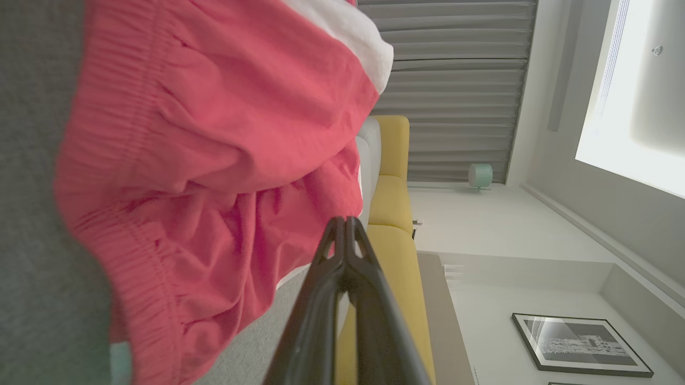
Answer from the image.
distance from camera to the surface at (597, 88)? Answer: 69.3 in
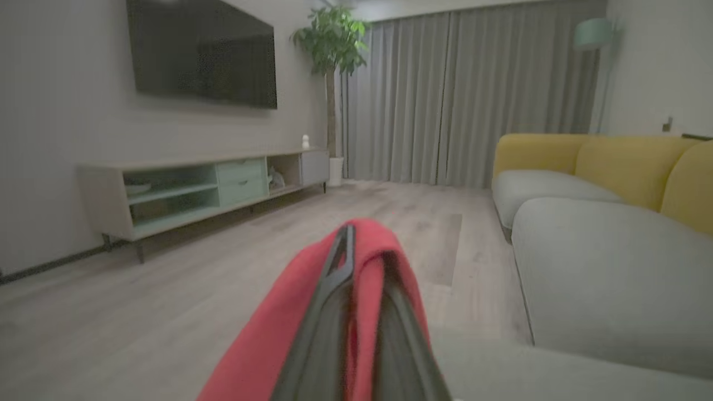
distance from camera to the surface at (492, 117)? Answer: 124.8 in
